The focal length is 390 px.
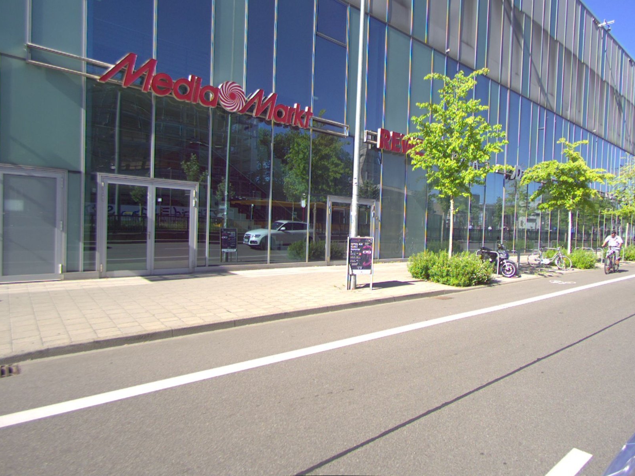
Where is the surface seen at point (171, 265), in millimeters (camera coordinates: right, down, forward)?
(-4690, 843, 12958)

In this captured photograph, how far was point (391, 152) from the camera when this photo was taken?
52.0 ft

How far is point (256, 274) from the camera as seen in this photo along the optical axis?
1109cm

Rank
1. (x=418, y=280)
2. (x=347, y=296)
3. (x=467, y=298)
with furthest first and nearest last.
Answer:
(x=418, y=280) > (x=467, y=298) > (x=347, y=296)

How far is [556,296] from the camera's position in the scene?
9.46 meters

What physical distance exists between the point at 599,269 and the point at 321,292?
14.6m

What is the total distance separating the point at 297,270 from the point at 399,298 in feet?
12.6

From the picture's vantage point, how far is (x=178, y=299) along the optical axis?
25.1 feet

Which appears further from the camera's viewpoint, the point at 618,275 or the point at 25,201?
the point at 618,275

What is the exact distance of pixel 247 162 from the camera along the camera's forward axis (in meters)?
11.8

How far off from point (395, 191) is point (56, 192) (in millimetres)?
11547

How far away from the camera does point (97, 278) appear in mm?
9553

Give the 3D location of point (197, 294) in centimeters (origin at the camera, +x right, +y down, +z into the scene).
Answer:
(-244, 110, 817)

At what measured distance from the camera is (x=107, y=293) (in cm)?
790

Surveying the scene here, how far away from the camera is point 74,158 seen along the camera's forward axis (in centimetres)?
923

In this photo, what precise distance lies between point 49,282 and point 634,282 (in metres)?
16.5

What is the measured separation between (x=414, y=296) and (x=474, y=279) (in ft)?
10.0

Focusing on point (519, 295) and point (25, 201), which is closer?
point (25, 201)

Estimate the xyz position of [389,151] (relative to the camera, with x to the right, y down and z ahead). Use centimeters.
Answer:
(292, -336, 1581)

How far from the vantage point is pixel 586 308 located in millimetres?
7938

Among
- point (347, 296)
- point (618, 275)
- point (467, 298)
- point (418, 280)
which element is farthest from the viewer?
point (618, 275)

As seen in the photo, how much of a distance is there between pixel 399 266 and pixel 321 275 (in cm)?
413

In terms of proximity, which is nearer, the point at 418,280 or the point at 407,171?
the point at 418,280
